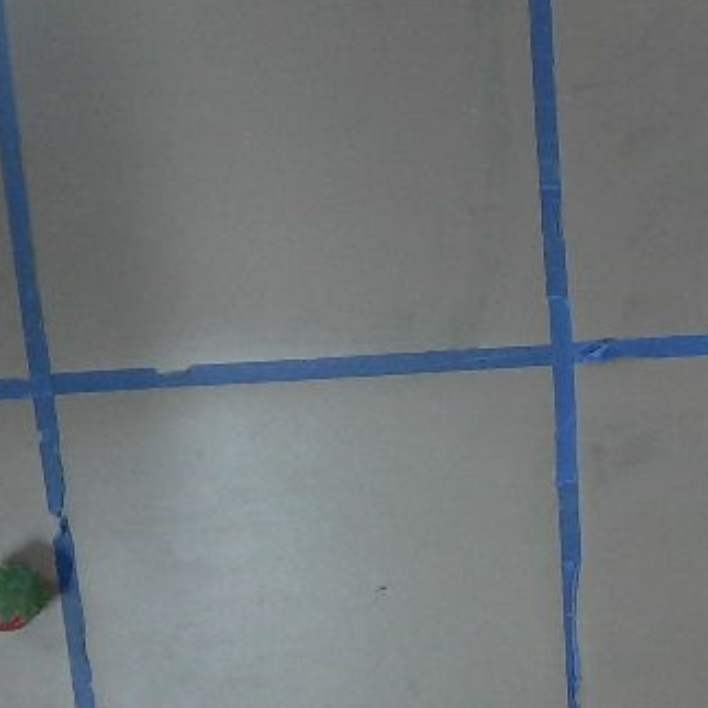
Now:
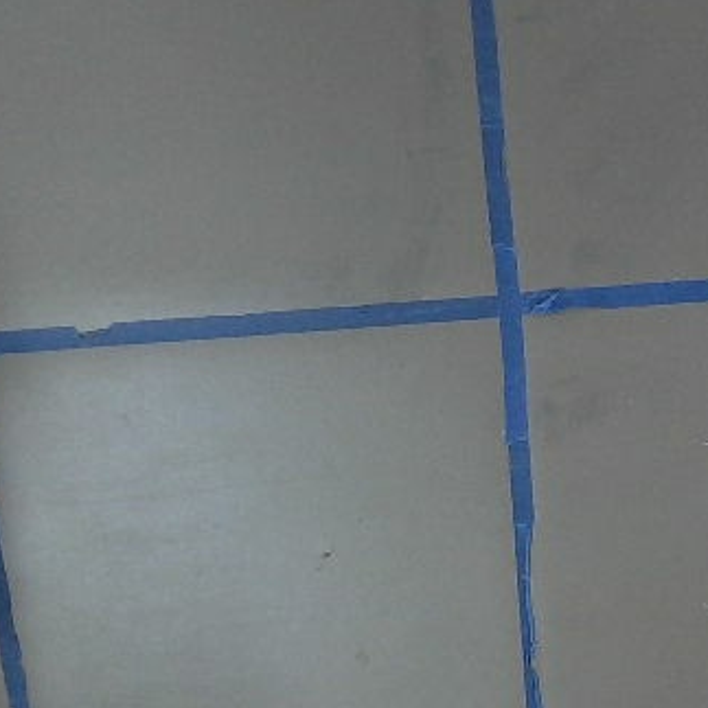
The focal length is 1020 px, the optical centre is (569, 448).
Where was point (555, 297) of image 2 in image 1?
[607, 346]
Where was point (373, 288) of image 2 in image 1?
[434, 336]
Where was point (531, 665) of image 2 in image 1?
[575, 700]
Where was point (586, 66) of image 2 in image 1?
[639, 131]
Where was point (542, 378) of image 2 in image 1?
[592, 423]
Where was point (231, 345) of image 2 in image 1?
[299, 387]
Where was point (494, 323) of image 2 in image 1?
[547, 370]
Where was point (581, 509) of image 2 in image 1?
[627, 550]
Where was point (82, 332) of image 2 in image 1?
[161, 373]
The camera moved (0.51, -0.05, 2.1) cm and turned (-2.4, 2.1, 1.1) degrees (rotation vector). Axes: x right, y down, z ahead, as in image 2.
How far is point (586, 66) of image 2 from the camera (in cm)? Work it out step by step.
Match in image 1: (639, 131)
Lens distortion: small
Without the rotation = (639, 131) rotated by (2.4, -2.1, -1.1) degrees = (596, 83)
Shift in y = 83 - 66 = 17 px
Pixels from centre = 83 - 448 = -365 px
Depth = (focal length × move down - pixels from centre × move ahead) / shift = (1020 × (-0.05) - (-365) × 2.1) / 17 = (-51 - (-766.5)) / 17 = 715.5 / 17 = 42.1 cm
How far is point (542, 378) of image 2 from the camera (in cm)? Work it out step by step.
Match in image 1: (592, 423)
Lens distortion: small
Without the rotation = (592, 423) rotated by (2.4, -2.1, -1.1) degrees = (554, 380)
Shift in x = 554 - 542 = 12 px
Pixels from centre = 554 - 569 = -15 px
Depth = (focal length × move right - pixels from centre × move ahead) / shift = (1020 × 0.51 - (-15) × 2.1) / 12 = (520.2 - (-31.5)) / 12 = 551.7 / 12 = 46.0 cm
